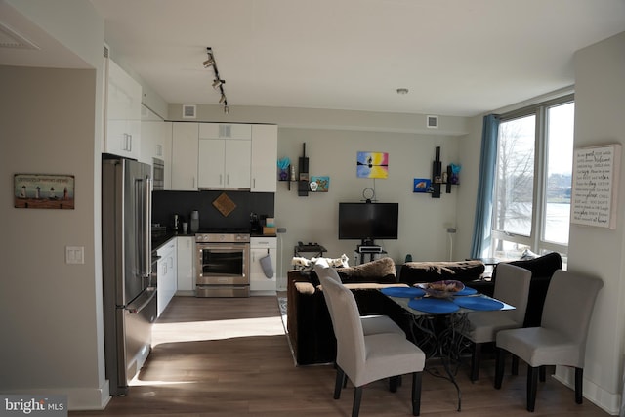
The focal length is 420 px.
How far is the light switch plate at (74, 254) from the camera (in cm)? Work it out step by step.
Edges: (65, 255), (84, 255)
Actual size: about 13.6 cm
Size in the image = 84 - 65 = 19 px
Distance from the camera = focal length * actual size / size in the image = 420 * 13.6 / 19 = 300.6 cm
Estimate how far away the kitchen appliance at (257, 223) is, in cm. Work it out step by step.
Edges: (256, 213), (255, 234)
Actual size: about 34.3 cm
Size in the image = sqrt((256 - 255)^2 + (234 - 213)^2) = 21 px
Distance from the camera = focal length * actual size / size in the image = 420 * 34.3 / 21 = 686.0 cm
